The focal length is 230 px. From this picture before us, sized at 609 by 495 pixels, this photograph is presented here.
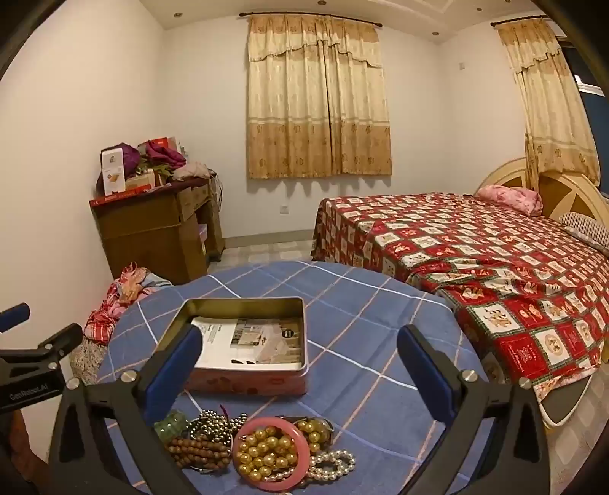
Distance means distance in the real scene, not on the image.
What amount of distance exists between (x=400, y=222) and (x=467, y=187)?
2092 mm

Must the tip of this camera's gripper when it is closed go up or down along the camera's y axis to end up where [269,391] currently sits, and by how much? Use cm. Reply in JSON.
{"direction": "down", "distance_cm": 11.6}

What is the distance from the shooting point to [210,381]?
0.234m

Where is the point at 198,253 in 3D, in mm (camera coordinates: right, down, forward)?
(-654, -40, 1450)

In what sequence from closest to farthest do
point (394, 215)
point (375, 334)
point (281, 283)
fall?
point (375, 334)
point (281, 283)
point (394, 215)

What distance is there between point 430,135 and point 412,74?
2.622 feet

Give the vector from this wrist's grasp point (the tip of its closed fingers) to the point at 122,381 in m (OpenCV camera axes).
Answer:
(-0.062, 0.006, -0.073)

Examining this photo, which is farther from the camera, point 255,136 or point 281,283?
point 255,136

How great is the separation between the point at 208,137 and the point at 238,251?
1209 millimetres

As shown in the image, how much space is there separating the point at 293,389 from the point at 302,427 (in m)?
0.059

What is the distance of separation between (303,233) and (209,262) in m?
1.026

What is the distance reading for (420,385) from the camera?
0.076m

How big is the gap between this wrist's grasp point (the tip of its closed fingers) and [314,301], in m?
0.301

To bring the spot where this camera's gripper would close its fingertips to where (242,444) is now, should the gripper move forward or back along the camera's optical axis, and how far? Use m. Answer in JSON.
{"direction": "forward", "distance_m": 0.033}

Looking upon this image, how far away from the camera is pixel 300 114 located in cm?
194.2

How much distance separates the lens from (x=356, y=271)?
505 millimetres

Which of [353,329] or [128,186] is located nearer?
[353,329]

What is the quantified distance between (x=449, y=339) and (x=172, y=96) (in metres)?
2.696

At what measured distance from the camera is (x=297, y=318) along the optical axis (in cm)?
37.6

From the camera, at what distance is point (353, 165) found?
217.8cm

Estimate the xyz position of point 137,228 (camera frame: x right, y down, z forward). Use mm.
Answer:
(-899, -175, 1082)

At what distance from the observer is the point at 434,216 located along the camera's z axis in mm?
1004

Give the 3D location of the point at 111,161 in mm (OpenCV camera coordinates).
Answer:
(-1051, -555, 915)

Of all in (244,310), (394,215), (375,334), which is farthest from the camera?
(394,215)

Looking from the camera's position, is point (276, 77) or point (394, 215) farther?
point (276, 77)

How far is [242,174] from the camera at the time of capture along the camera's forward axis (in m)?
2.167

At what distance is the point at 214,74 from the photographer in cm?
167.4
